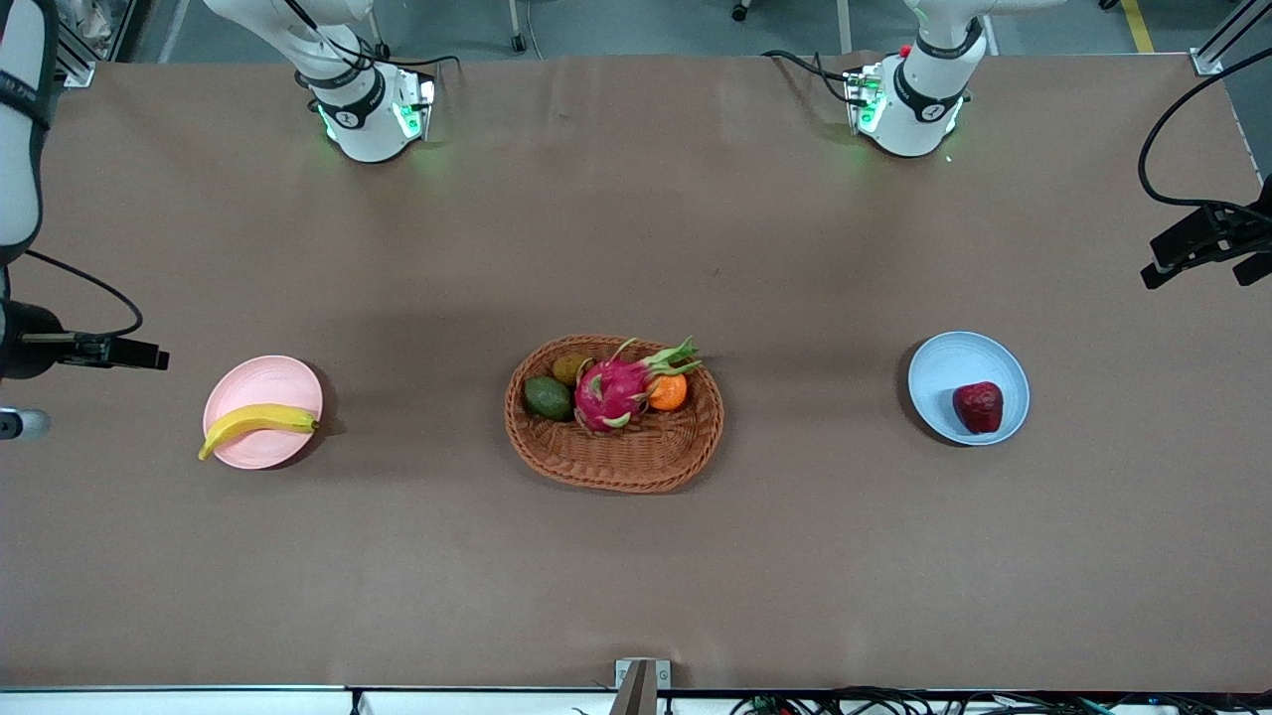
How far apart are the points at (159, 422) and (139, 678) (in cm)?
39.9
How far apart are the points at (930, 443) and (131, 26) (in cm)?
312.3
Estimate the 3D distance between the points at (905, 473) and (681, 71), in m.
0.896
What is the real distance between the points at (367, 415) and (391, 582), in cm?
28.0
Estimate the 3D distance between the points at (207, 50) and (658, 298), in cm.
235.3
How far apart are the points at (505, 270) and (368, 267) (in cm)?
25.7
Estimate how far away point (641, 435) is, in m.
1.084
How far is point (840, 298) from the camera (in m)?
1.174
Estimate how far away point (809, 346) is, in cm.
114.1
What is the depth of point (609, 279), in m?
1.194
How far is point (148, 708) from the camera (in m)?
0.961
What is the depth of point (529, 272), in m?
1.204
